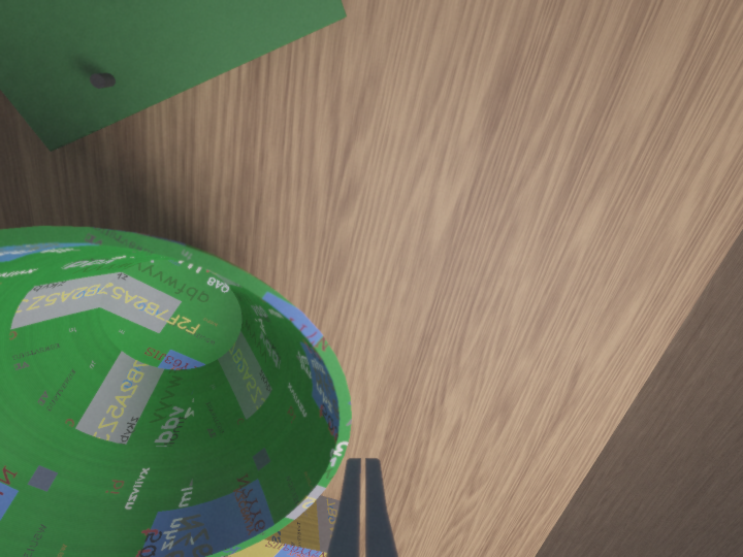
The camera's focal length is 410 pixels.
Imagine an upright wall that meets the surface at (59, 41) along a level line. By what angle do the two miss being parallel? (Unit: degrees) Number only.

90

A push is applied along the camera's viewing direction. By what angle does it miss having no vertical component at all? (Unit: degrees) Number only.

60

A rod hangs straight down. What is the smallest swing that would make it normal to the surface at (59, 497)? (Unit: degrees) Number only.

63

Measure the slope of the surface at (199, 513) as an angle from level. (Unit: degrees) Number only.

64

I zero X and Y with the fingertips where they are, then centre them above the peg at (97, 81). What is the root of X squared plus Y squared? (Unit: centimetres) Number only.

10.3

